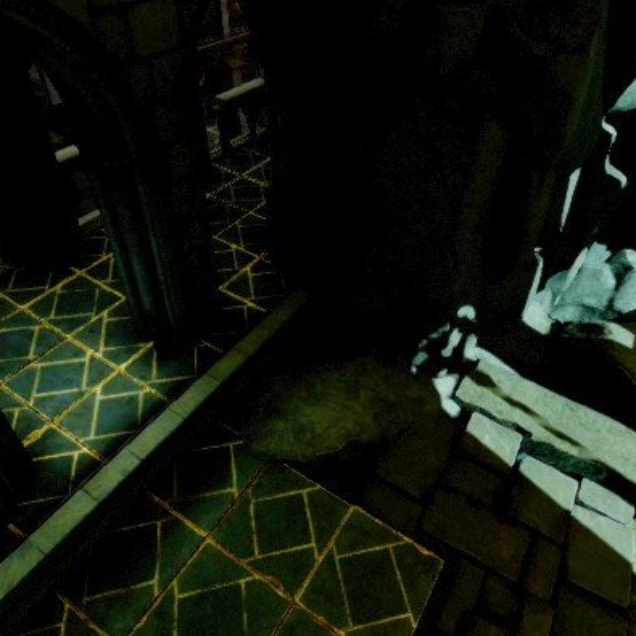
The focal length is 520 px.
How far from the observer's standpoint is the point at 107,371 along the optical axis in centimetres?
713

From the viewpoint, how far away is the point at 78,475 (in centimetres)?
612

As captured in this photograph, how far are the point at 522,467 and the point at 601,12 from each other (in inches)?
315

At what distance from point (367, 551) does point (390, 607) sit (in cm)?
56

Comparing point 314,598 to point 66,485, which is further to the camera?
point 66,485

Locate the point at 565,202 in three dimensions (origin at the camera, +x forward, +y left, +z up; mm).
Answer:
(12310, -6296, 2941)

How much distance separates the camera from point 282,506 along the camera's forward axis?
20.3 ft

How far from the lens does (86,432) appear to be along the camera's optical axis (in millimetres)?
6487

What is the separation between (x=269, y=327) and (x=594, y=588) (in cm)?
491

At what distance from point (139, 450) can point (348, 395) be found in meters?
2.62

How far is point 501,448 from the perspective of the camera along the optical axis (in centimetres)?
666

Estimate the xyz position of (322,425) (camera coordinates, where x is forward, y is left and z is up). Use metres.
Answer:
(6.80, -0.09, -1.35)

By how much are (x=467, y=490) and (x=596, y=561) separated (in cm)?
151

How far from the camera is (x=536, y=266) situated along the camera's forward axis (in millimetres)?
8017

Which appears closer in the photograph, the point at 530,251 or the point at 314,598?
the point at 314,598

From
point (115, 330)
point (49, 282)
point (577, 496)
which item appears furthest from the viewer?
point (49, 282)

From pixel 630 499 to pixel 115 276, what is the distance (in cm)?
793

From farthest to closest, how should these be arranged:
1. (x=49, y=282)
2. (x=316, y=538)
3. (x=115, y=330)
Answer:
(x=49, y=282), (x=115, y=330), (x=316, y=538)

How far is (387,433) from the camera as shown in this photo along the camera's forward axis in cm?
685

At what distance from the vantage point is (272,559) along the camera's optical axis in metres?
5.79

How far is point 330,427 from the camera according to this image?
22.3 ft

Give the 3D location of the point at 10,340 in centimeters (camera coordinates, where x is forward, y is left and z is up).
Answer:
(749, 414, -26)
